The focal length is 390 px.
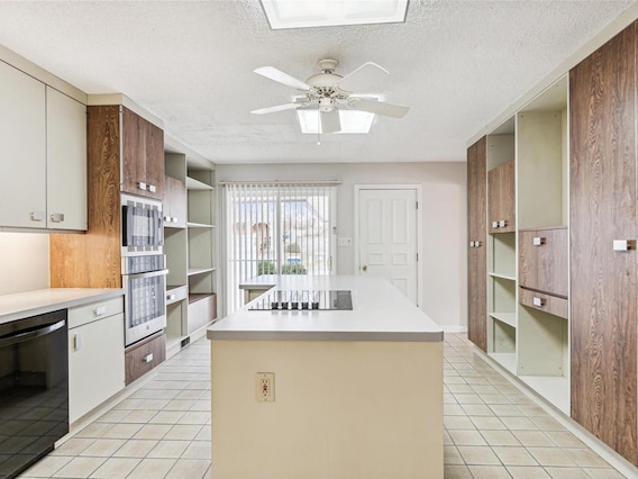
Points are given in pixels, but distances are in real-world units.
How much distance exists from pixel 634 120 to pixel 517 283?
1647 millimetres

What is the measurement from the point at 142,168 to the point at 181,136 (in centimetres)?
103

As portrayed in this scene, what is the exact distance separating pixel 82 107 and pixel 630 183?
3.53 m

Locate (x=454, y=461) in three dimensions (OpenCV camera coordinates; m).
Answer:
(0.75, 1.23, 2.16)

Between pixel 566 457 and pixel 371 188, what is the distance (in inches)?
153

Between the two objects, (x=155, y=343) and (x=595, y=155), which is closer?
(x=595, y=155)

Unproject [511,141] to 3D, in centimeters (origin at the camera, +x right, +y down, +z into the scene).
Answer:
(187, -95, 379)

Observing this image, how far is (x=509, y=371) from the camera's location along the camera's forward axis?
11.0ft

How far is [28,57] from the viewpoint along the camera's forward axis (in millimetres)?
2410

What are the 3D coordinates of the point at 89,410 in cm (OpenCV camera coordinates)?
(-151, 113, 261)

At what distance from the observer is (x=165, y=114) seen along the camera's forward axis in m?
3.47

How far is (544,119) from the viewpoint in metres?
3.13

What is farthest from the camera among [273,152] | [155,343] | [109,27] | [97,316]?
[273,152]

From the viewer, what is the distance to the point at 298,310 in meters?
2.03

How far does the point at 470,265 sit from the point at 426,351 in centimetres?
306

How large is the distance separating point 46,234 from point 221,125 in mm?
1721

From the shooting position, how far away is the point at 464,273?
5469 mm

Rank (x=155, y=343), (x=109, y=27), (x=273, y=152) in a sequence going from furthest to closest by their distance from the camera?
1. (x=273, y=152)
2. (x=155, y=343)
3. (x=109, y=27)

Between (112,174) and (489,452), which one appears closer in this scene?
(489,452)

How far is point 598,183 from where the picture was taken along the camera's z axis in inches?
83.9

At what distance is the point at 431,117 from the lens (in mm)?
3549

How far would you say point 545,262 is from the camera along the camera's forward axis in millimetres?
2798

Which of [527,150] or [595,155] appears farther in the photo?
[527,150]
